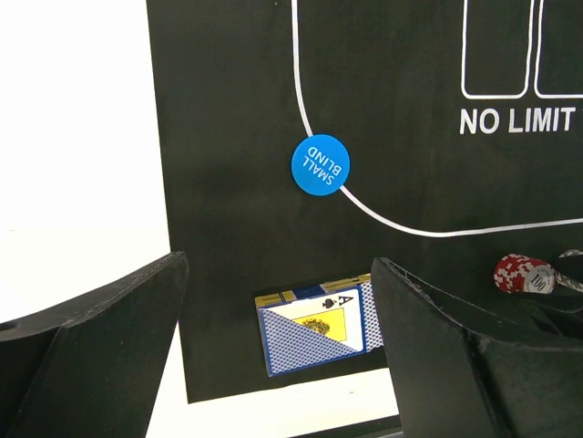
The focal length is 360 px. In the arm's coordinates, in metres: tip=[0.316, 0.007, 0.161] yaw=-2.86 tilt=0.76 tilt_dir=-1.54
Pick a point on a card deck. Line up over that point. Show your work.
Card deck: pixel (314, 336)
Where the gripper would land: (243, 215)
Offset right in the picture ≈ 0.058 m
Offset up in the picture ≈ -0.103 m
Picture right, in the arm's axes = (cos(yaw), sin(yaw)) = (cos(-2.86), sin(-2.86)) = (-0.961, -0.278)
Picture up, in the arm's axes = (-sin(yaw), cos(yaw)) = (0.278, -0.961)
Move = offset right × picture right + offset up × picture up = 0.058 × (-0.961, -0.278) + (-0.103) × (0.278, -0.961) = (-0.084, 0.083) m
Goal = tip + move = (0.316, 0.007) + (-0.084, 0.083) = (0.232, 0.090) m
Distance to move = √((-0.084)² + 0.083²) = 0.118 m
Lined up before the move (within 0.02 m)? 0.118 ≥ 0.02, so no
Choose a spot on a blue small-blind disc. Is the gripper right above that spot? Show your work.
Blue small-blind disc: pixel (321, 164)
Where the gripper would land: (243, 215)
Offset right in the picture ≈ 0.064 m
Offset up in the picture ≈ 0.042 m
Picture right, in the arm's axes = (cos(yaw), sin(yaw)) = (cos(-2.86), sin(-2.86)) = (-0.961, -0.278)
Picture up, in the arm's axes = (-sin(yaw), cos(yaw)) = (0.278, -0.961)
Move = offset right × picture right + offset up × picture up = 0.064 × (-0.961, -0.278) + 0.042 × (0.278, -0.961) = (-0.050, -0.058) m
Goal = tip + move = (0.316, 0.007) + (-0.050, -0.058) = (0.266, -0.051) m
Distance to move = √((-0.050)² + (-0.058)²) = 0.077 m
Lined up (within 0.02 m)? 0.077 ≥ 0.02, so no
